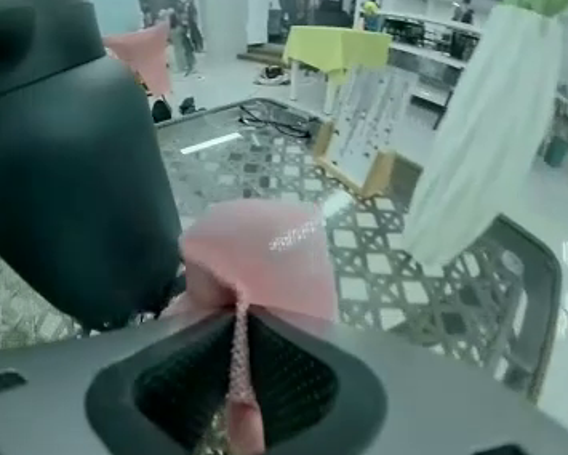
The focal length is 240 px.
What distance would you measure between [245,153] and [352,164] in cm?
16.7

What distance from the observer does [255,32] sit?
4.097 meters

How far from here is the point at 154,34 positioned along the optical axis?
4.070ft

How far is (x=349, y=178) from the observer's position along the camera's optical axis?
0.293 meters

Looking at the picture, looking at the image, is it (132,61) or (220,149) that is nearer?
(220,149)

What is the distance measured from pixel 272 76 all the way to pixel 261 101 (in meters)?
2.825

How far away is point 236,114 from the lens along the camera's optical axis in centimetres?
44.5

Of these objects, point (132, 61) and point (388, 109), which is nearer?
point (388, 109)

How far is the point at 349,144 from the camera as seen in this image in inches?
11.27

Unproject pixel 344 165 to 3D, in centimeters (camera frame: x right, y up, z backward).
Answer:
(7.9, 7.6, -30.0)

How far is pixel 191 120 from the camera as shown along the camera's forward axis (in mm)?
425

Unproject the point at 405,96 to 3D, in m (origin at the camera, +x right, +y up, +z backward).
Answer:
(0.132, 0.131, -0.222)

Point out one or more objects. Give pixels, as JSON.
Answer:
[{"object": "cloth", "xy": [260, 257]}]

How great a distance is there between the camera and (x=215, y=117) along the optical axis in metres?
0.436

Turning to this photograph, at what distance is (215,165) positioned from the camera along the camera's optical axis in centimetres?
33.7

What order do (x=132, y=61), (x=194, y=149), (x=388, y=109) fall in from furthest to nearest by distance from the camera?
(x=132, y=61) → (x=194, y=149) → (x=388, y=109)

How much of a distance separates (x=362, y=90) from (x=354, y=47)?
199.6 centimetres

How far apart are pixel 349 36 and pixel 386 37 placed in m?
0.622
